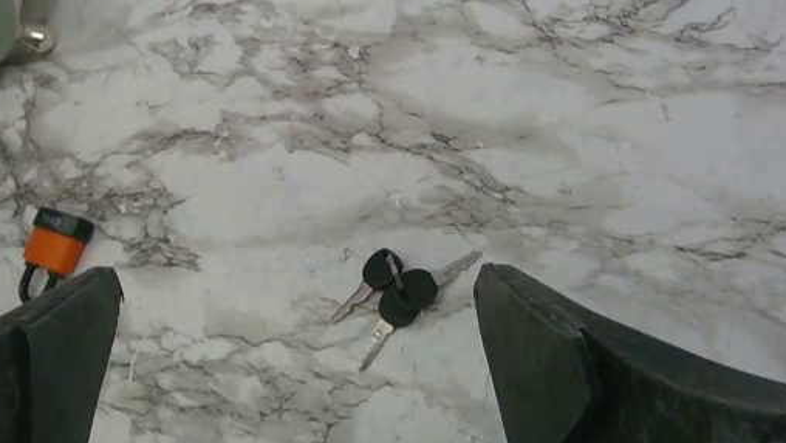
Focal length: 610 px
If a divider is placed between the key at (386, 267) and the orange lock at (59, 237), on which side of it in the image does the key at (386, 267) end up, left or right?

Right

As the camera sees it, on which side, right or left, is the orange lock at (59, 237) free to be touched without a sideways swipe also catching the key at (386, 267)?

Left

